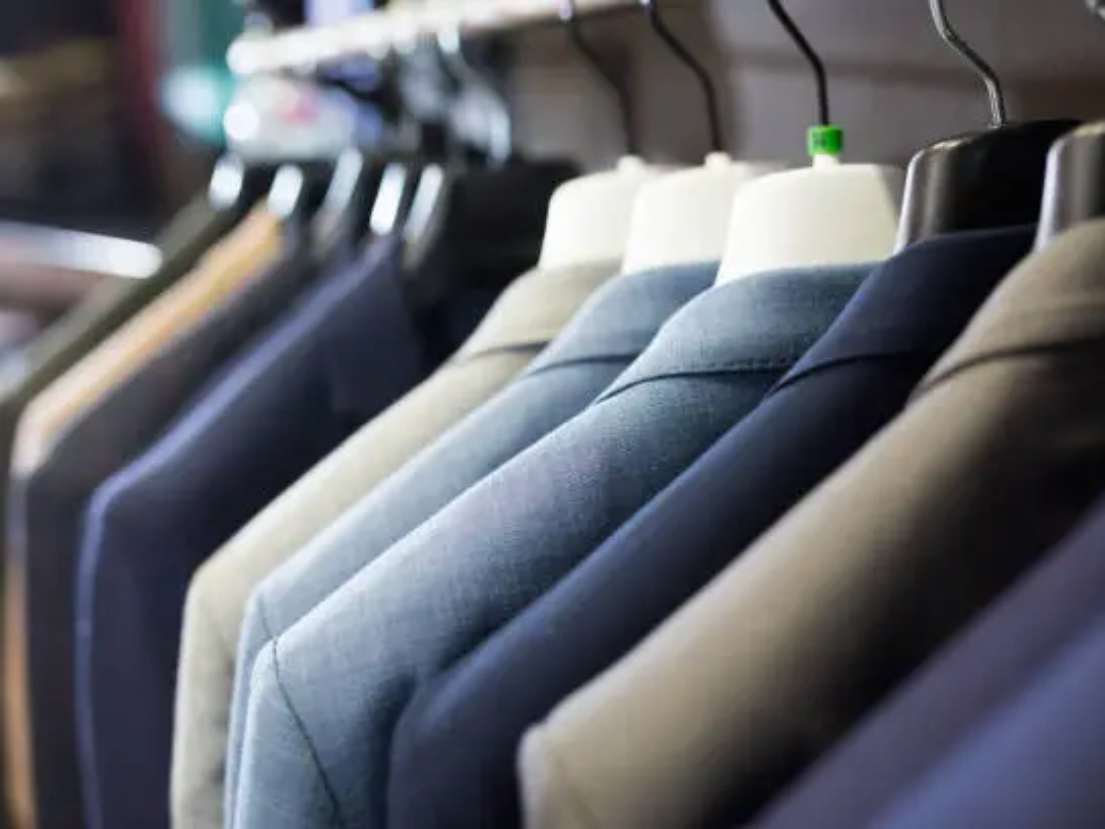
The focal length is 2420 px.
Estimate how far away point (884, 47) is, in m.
1.622
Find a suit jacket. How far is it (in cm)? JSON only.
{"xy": [466, 460], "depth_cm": 130.9}
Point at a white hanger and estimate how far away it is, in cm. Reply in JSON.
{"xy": [813, 218], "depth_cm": 127.2}
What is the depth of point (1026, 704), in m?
0.852
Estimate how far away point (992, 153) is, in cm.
118.6
